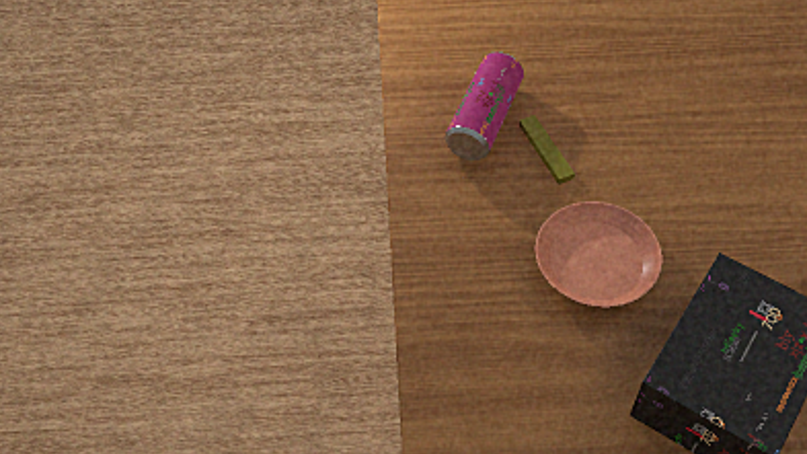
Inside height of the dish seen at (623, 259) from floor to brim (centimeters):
1.5 cm
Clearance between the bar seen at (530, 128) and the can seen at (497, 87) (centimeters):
1.8 cm
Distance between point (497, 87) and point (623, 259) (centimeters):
24.5 cm
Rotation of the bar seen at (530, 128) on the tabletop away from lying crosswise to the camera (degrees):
67 degrees
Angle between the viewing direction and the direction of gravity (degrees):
35 degrees
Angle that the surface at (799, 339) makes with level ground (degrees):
0 degrees
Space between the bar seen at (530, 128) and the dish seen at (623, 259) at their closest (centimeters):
4.4 cm
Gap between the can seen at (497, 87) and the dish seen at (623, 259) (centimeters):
10.6 cm
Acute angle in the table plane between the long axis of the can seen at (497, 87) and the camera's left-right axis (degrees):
68 degrees
